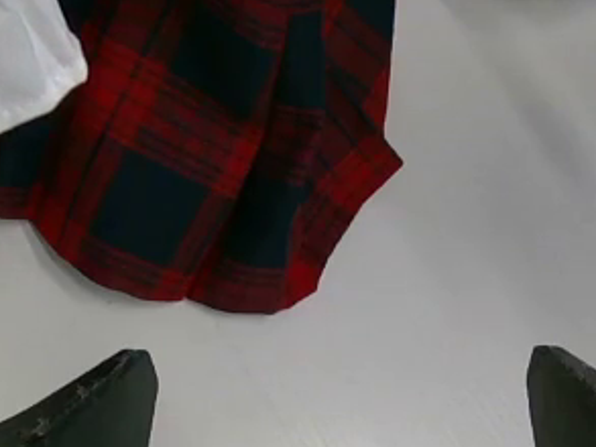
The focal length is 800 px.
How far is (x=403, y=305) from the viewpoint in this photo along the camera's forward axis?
0.43 meters

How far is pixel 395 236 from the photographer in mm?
445

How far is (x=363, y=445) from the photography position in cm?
38.5

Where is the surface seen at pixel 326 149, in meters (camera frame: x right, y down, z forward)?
(0.016, -0.041, 0.436)

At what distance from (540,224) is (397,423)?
16.5 centimetres

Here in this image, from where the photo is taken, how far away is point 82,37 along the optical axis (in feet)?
1.11

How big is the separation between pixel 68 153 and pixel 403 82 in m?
0.23

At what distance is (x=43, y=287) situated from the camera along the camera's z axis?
1.225ft

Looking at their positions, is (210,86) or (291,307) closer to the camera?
(210,86)

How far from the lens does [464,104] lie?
50.5 centimetres

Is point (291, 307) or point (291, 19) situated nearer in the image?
point (291, 19)

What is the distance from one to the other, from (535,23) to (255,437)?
0.36m

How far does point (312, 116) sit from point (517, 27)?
0.858ft

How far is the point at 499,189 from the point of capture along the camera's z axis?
0.48 metres

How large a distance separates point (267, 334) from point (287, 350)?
0.043 ft

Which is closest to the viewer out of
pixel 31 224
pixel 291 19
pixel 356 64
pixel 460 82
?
pixel 291 19

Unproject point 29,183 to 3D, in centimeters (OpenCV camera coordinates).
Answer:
(-12.1, -1.8, 37.0)

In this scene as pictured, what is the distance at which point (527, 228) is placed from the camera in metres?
0.48

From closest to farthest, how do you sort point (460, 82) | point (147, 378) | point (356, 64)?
point (147, 378), point (356, 64), point (460, 82)

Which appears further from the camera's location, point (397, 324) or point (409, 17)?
point (409, 17)

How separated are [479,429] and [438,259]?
98mm

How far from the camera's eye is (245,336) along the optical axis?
1.290 ft

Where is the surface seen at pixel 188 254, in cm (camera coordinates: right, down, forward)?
(-5.1, 1.5, 37.4)
